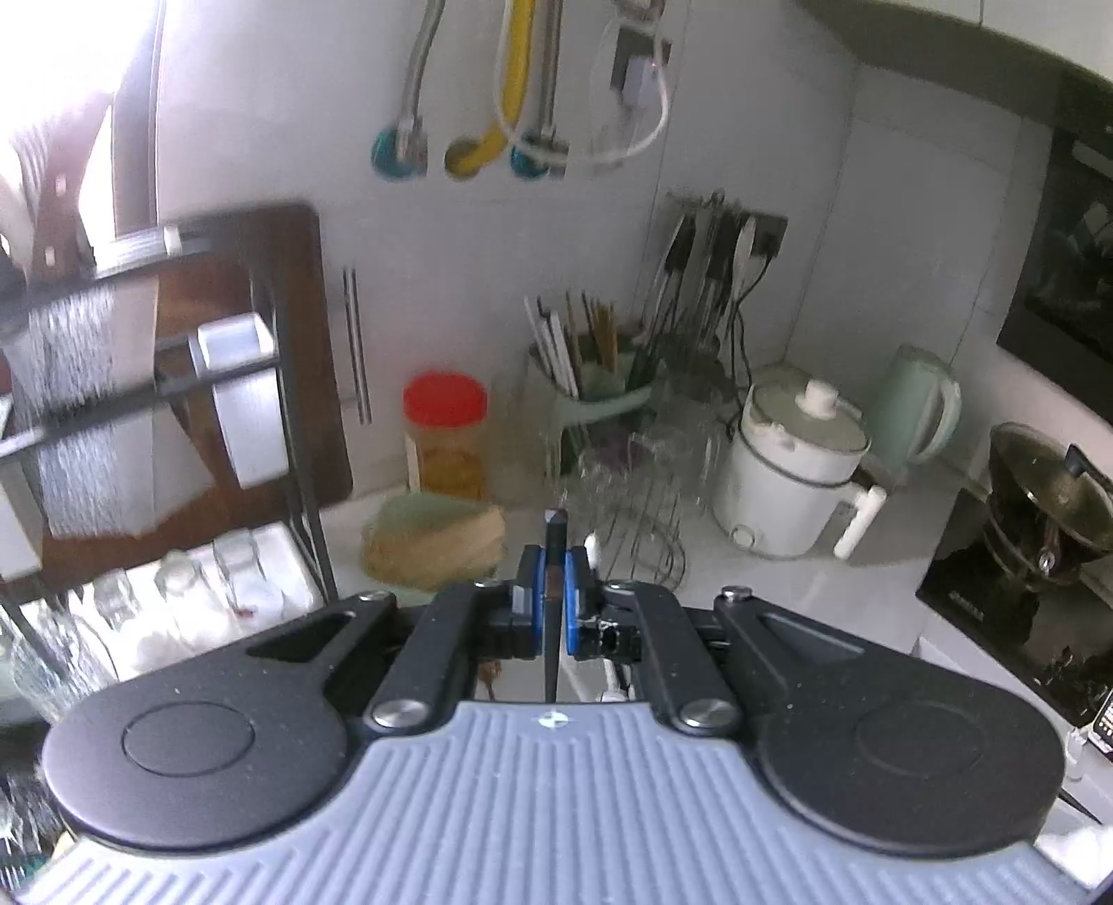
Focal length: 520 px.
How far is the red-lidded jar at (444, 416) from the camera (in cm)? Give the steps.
Physical size ≈ 13.8 cm
Opposite edges: (444, 493), (445, 371)
Size in the image = √((445 - 444)² + (493 - 371)²) = 122 px
Distance from the camera = focal length · physical size / size in the image = 520 · 13.8 / 122 = 58.8 cm
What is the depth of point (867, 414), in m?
0.87
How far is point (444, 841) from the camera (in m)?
0.04
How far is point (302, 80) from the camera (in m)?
0.34
